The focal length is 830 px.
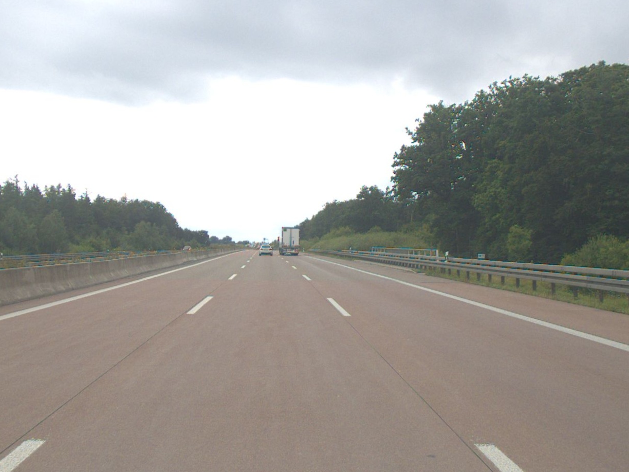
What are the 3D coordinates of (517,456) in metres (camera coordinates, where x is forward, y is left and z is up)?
(6.14, -1.49, -1.54)

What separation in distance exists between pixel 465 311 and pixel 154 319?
7306mm

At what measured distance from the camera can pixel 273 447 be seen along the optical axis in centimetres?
629

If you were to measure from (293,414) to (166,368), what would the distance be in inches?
125

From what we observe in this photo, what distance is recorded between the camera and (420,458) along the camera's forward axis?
6.07 meters

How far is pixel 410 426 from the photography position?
716cm

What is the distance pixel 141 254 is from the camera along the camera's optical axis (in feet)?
154

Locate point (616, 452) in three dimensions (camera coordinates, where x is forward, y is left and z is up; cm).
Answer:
(633, -228, -156)

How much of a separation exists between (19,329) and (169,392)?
705cm

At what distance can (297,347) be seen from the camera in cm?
1258

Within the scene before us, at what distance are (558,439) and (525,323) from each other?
10.6 metres

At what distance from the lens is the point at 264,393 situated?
28.3ft

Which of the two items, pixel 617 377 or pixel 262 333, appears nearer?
pixel 617 377

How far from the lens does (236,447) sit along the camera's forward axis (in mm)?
6275

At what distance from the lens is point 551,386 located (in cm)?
929

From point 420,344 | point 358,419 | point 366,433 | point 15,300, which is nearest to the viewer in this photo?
point 366,433

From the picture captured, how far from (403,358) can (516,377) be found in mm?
1919

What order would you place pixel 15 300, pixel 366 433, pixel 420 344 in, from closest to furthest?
pixel 366 433 < pixel 420 344 < pixel 15 300

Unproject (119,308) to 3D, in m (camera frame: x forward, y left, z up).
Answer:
(19.32, 4.55, -1.63)

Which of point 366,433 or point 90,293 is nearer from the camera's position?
point 366,433

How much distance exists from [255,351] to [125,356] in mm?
1895

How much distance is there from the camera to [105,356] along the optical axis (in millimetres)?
11185

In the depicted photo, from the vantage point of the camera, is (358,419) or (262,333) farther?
(262,333)
